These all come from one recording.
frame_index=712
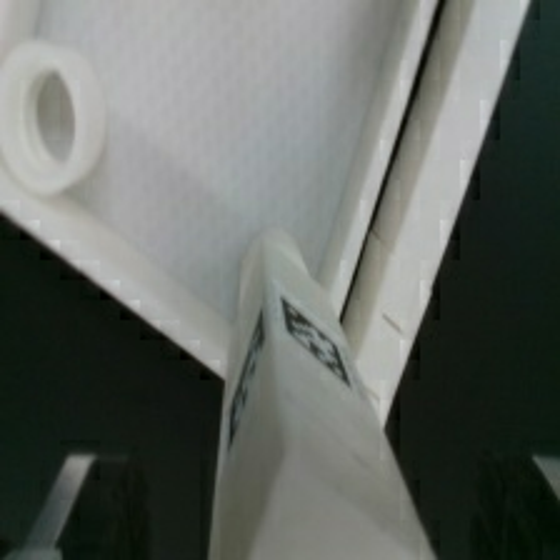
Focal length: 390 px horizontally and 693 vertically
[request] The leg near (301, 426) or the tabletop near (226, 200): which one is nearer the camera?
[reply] The leg
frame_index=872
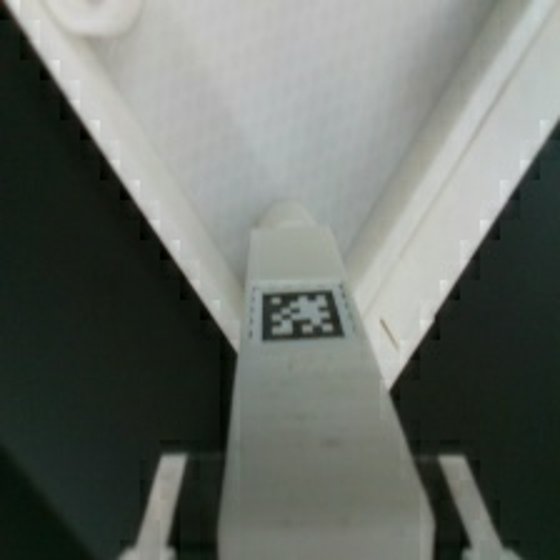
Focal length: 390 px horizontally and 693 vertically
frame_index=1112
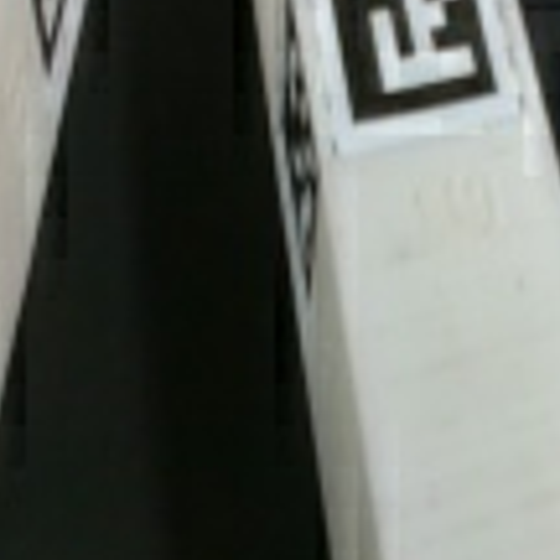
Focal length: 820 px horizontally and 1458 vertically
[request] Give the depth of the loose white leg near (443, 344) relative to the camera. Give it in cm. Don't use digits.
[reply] Nine centimetres
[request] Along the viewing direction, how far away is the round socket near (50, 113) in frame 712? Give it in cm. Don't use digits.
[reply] Seventeen centimetres
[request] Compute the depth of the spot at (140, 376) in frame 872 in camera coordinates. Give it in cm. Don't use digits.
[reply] Nineteen centimetres
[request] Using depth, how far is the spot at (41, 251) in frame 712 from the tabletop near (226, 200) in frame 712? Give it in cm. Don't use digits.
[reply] Nine centimetres
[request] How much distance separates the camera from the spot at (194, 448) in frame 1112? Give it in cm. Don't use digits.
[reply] Twelve centimetres
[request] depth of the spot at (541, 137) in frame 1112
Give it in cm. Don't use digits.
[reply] Ten centimetres
